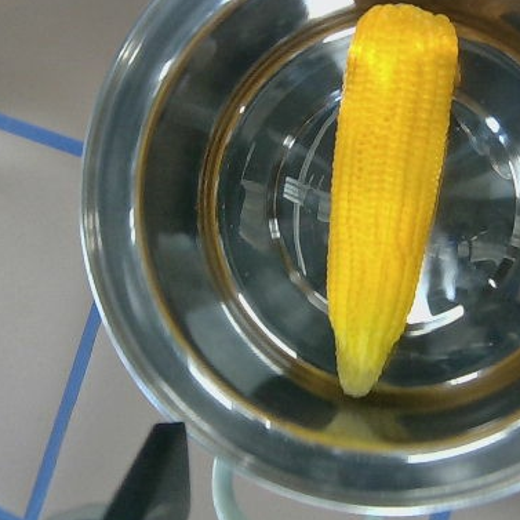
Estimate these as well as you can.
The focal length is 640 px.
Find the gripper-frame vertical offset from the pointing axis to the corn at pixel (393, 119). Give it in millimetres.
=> 82 up
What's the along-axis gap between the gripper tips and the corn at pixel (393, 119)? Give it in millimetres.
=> 108
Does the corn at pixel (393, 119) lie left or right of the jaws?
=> right
